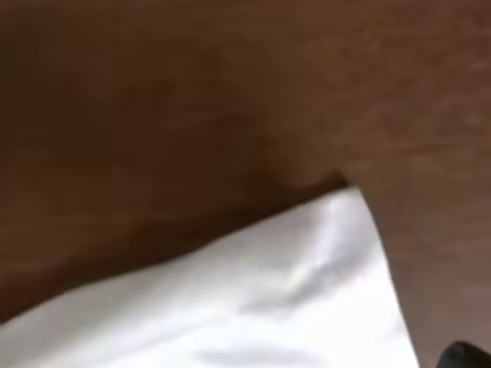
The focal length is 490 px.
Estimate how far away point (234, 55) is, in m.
0.147
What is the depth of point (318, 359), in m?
0.146
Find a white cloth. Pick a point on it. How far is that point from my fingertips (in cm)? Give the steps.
Where the fingertips would meet: at (203, 365), depth ≈ 9.5 cm
White cloth: at (231, 355), depth ≈ 14.9 cm
Ahead = object depth − fingertip depth = 14.9 − 9.5 = 5.4 cm
Right of the fingertips ≈ 0.8 cm
Down from the fingertips ≈ 1.7 cm
Total distance = √(ahead² + right² + down²) = √(5.4² + 0.8² + 1.7²) = 5.7 cm
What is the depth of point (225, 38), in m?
0.147
